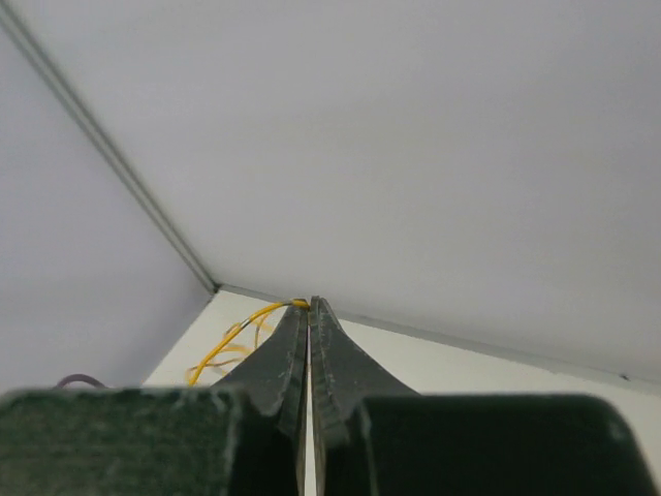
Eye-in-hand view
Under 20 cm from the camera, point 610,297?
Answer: no
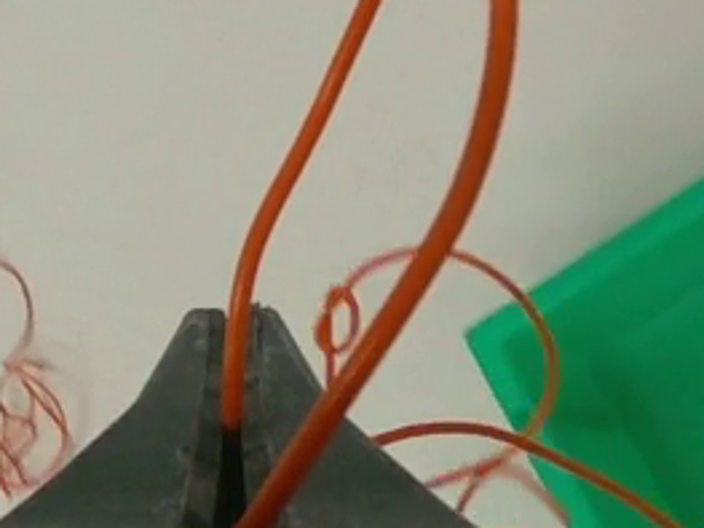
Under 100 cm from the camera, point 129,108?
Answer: yes
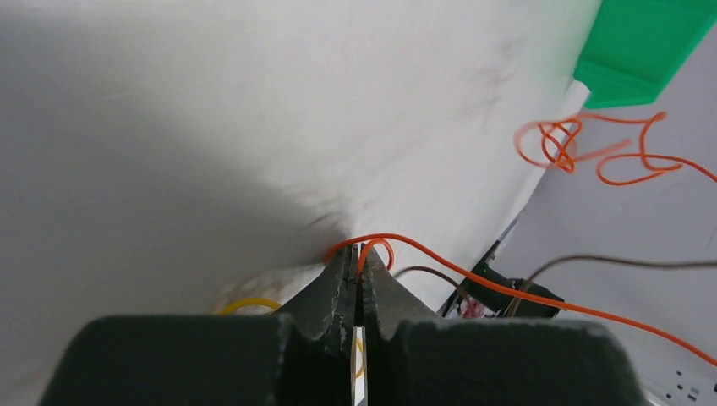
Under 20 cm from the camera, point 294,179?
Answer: yes
